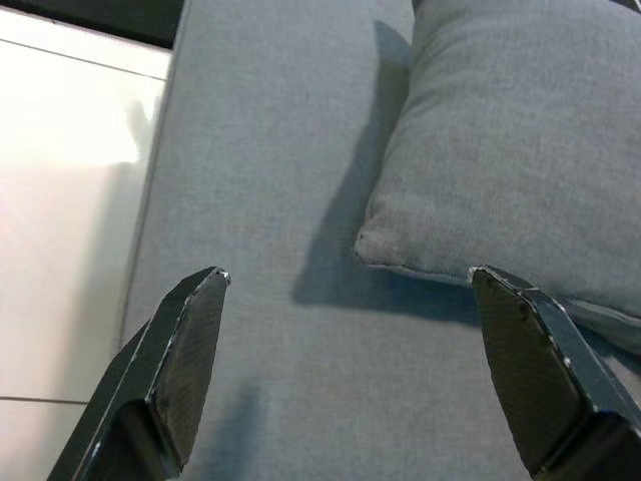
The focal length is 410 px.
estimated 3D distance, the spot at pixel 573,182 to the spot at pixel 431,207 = 9.0 cm
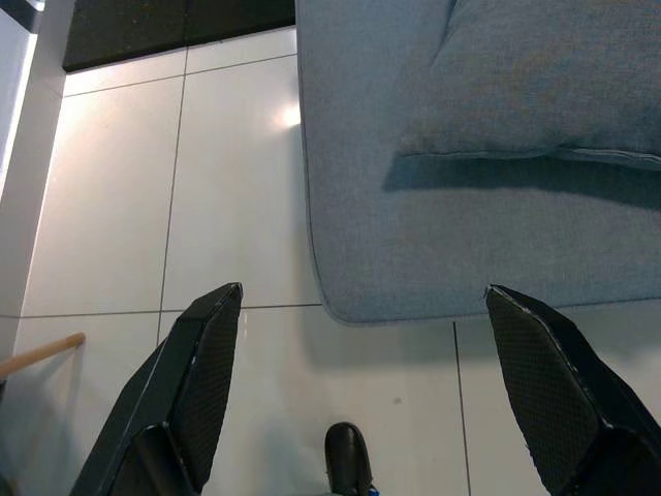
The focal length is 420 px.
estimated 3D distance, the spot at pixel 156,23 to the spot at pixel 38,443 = 96.6 cm
